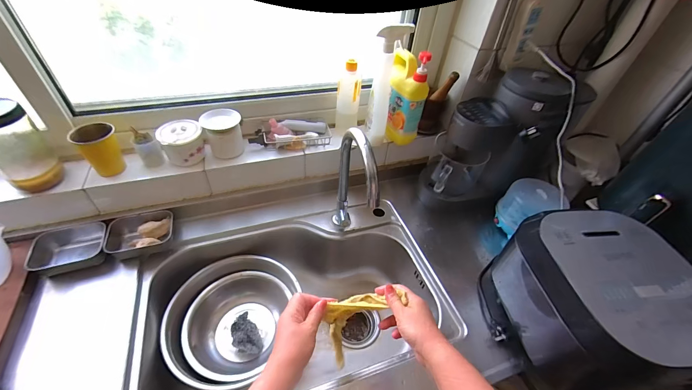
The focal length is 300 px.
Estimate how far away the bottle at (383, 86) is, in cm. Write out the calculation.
Endpoints: (406, 23), (373, 145)
Actual span ≈ 32.6 cm
Span in the image = sqrt((406 - 373)^2 + (145 - 23)^2) = 126 px
Distance from the camera = focal length * actual span / span in the image = 300 * 32.6 / 126 = 77.6 cm
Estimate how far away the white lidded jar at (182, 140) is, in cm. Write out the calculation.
Endpoints: (155, 138), (204, 138)
Actual span ≈ 11.8 cm
Span in the image = 204 - 155 = 49 px
Distance from the camera = focal length * actual span / span in the image = 300 * 11.8 / 49 = 72.2 cm
